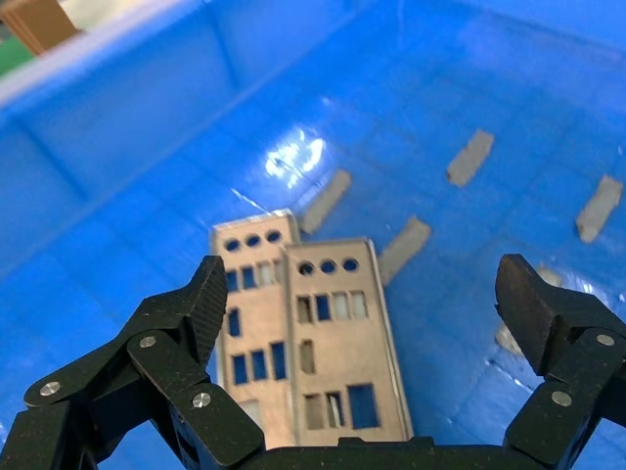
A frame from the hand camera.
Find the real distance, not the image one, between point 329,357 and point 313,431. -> 3.8 cm.
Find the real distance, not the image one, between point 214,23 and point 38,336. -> 25.3 cm.
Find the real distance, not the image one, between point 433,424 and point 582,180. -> 20.7 cm.
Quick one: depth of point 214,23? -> 33.4 cm.
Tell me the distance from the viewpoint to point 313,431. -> 21.2 cm.
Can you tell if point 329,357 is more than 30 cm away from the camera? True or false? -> False.
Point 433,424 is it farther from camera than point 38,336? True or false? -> False.
